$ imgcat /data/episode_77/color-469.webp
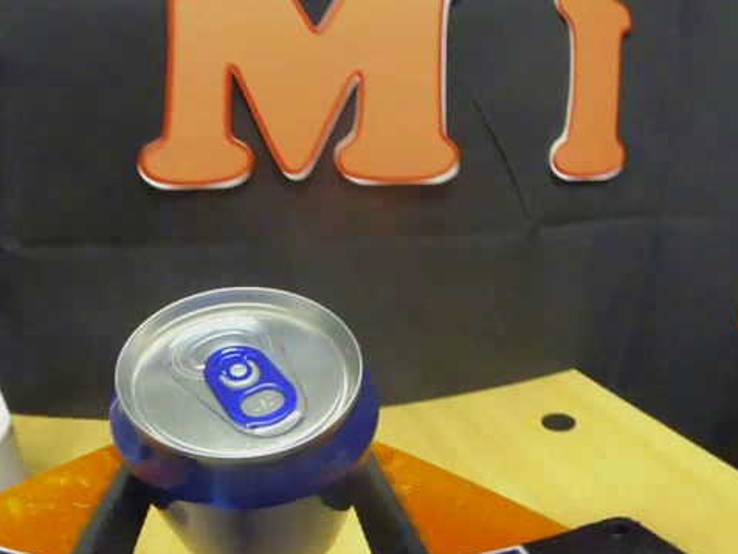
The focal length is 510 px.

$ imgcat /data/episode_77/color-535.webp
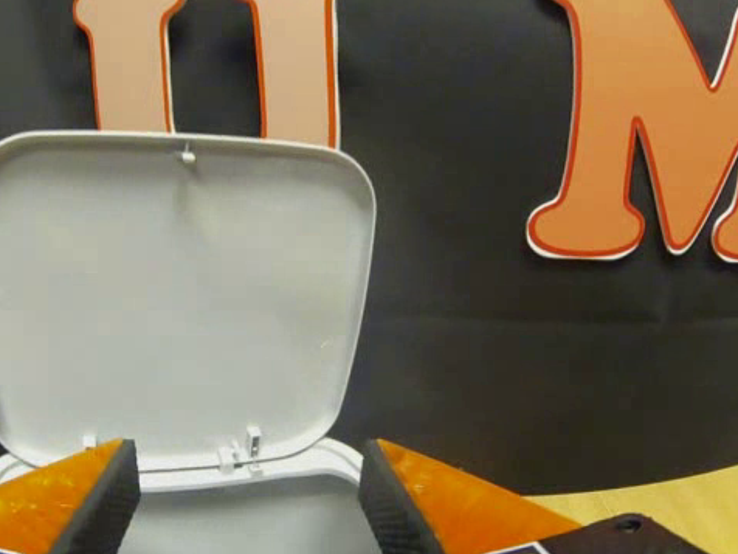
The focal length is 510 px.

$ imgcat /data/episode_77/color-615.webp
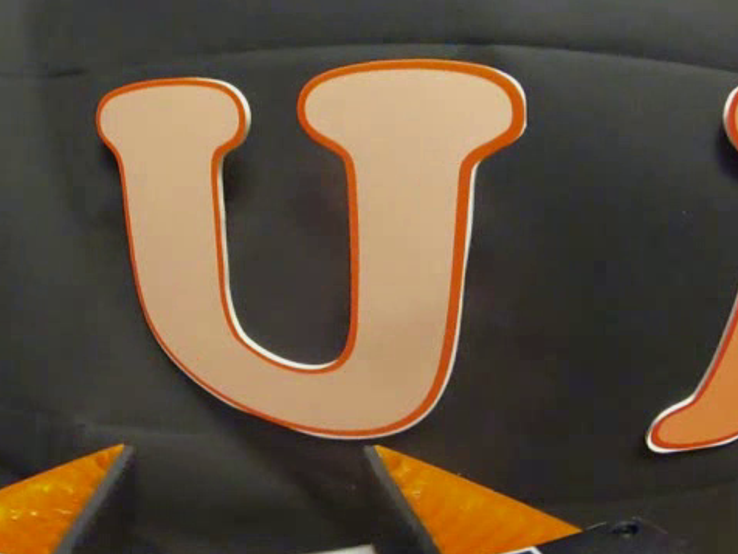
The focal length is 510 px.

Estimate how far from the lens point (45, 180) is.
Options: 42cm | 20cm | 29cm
42cm
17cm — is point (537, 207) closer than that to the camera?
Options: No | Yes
No
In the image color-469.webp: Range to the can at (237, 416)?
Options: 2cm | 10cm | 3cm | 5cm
10cm
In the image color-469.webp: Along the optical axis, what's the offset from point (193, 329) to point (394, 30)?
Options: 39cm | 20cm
39cm
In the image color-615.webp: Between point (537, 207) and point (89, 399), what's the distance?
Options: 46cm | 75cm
46cm
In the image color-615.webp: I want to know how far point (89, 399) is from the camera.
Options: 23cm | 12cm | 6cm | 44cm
44cm
